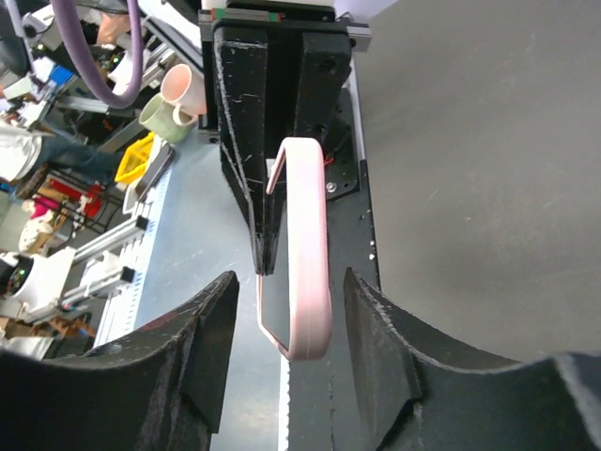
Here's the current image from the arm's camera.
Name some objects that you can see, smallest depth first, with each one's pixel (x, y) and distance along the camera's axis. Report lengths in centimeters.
green mug: [157, 116], 80.1 cm
pink mug: [182, 88], 81.5 cm
yellow plastic container: [133, 163], 277.5 cm

